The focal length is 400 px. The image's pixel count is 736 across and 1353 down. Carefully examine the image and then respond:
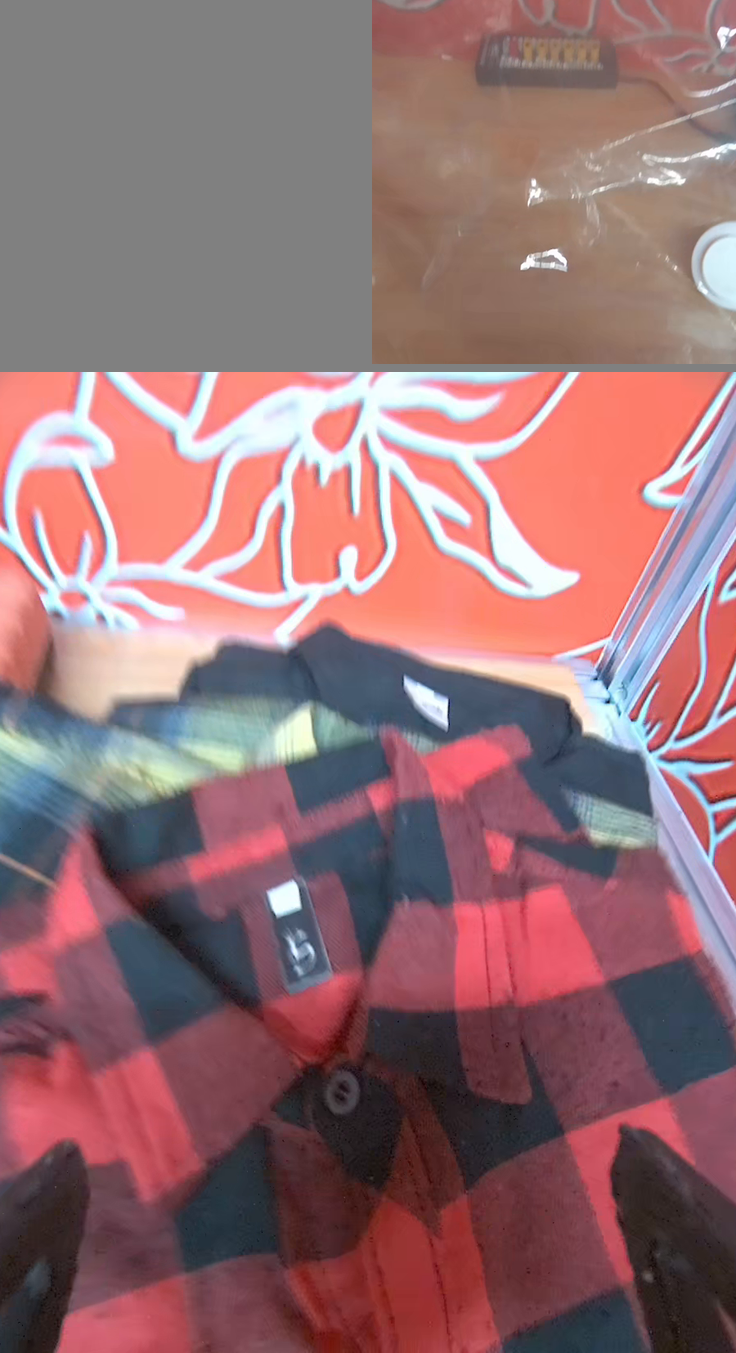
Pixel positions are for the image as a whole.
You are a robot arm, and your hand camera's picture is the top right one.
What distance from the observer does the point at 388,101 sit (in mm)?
408

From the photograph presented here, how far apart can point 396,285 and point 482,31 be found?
0.925 feet

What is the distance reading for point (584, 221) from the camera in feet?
0.977

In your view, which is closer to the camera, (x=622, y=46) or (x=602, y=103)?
(x=602, y=103)

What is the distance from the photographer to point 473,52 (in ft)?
1.516

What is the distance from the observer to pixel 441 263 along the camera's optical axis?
10.92 inches

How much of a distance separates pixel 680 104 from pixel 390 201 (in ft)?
0.890

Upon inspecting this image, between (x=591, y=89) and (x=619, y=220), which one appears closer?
(x=619, y=220)

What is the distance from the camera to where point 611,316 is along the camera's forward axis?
0.247m

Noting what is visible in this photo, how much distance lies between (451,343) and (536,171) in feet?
0.474

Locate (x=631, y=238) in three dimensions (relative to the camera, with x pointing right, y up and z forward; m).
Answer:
(0.057, -0.039, 0.286)

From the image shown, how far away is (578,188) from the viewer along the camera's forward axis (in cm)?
31.8

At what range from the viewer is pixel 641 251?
279 millimetres

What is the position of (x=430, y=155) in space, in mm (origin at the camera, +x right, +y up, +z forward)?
(-104, 20, 352)

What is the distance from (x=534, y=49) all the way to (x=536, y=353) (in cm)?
29.4

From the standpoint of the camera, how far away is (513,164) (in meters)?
0.341

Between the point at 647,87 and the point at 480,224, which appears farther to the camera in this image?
the point at 647,87

